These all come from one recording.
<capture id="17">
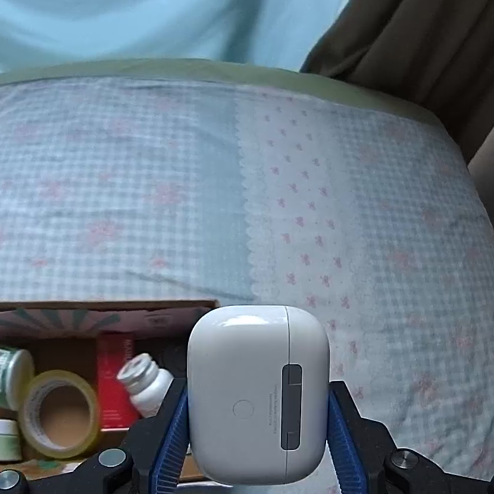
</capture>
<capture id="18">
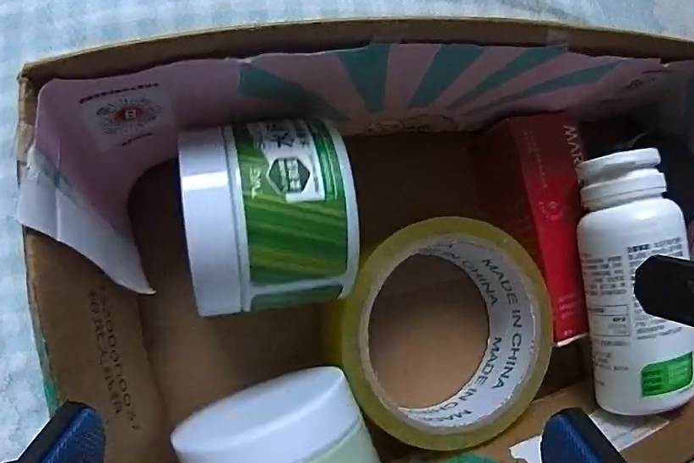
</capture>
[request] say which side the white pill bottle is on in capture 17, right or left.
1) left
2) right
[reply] 1
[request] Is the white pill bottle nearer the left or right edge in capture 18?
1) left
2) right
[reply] 2
